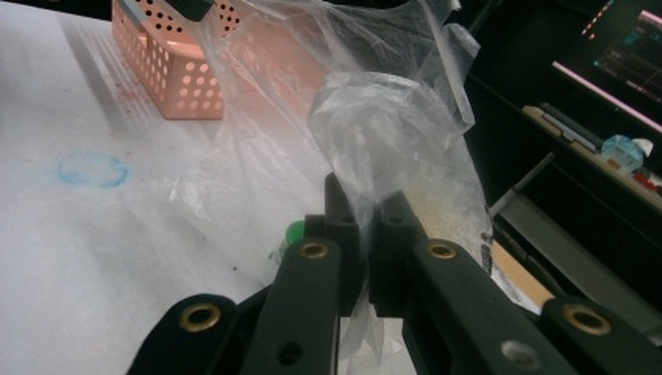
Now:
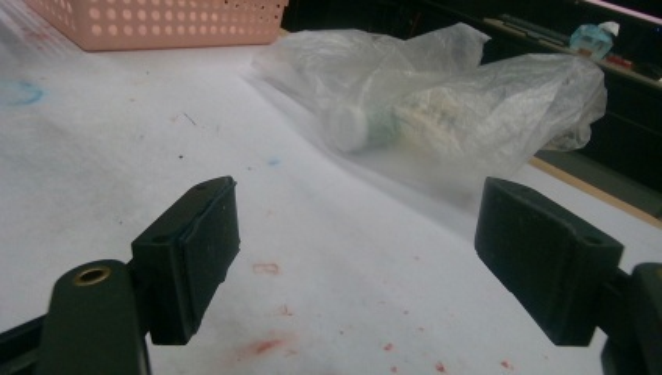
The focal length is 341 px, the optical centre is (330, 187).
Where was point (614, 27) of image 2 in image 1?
[647, 146]
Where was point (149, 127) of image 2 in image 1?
[211, 226]
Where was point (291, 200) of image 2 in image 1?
hidden
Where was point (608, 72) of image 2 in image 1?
[631, 194]
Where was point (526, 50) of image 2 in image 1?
[558, 151]
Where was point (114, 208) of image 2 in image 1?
hidden
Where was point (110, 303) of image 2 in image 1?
on the gripper
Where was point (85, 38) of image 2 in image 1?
[169, 109]
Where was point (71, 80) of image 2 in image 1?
[151, 157]
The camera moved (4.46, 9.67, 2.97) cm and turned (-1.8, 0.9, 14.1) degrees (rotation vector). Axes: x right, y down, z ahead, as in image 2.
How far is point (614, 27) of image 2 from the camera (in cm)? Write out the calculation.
Match in image 1: (647, 146)
Lens distortion: small
Corrected for the turn = (647, 146) rotated by (1.8, -0.9, -14.1) degrees = (619, 61)
Disparity in y = 61 − 27 = 34 px
Pixels from centre = 61 − 187 = -126 px
Depth = (focal length × move down − pixels from centre × move ahead) / disparity = (341 × 9.67 − (-126) × 2.97) / 34 = (3297.47 − (-374.22)) / 34 = 3671.69 / 34 = 108.0 cm
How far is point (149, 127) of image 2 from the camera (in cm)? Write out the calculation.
Match in image 1: (211, 226)
Lens distortion: small
Corrected for the turn = (211, 226) rotated by (1.8, -0.9, -14.1) degrees = (217, 244)
Disparity in y = 244 − 127 = 117 px
Pixels from centre = 244 − 187 = 57 px
Depth = (focal length × move down − pixels from centre × move ahead) / disparity = (341 × 9.67 − 57 × 2.97) / 117 = (3297.47 − 169.29) / 117 = 3128.18 / 117 = 26.7 cm
